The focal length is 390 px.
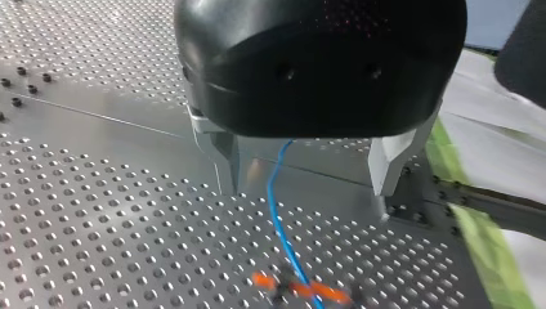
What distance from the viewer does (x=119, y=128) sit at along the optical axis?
43.6cm

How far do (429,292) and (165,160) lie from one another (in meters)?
0.292

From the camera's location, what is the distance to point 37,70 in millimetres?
481

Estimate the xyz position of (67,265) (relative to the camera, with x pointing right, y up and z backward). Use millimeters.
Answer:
(-159, -75, -297)

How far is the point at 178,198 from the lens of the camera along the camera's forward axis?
0.376 meters

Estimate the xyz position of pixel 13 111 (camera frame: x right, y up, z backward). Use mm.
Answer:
(-278, 58, -413)

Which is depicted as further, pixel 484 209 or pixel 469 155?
pixel 469 155

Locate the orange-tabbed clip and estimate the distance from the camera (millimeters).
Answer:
(299, 291), 329 millimeters

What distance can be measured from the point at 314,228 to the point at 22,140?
0.301 meters

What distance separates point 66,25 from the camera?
0.588 metres

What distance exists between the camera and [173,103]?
49.8cm

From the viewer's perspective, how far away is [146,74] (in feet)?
1.762

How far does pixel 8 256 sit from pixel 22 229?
0.027 m

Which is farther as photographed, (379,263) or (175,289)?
(379,263)

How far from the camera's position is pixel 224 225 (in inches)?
14.37

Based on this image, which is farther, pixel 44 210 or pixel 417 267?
pixel 417 267

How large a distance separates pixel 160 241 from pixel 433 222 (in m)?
0.299

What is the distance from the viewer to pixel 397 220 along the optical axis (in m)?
0.429
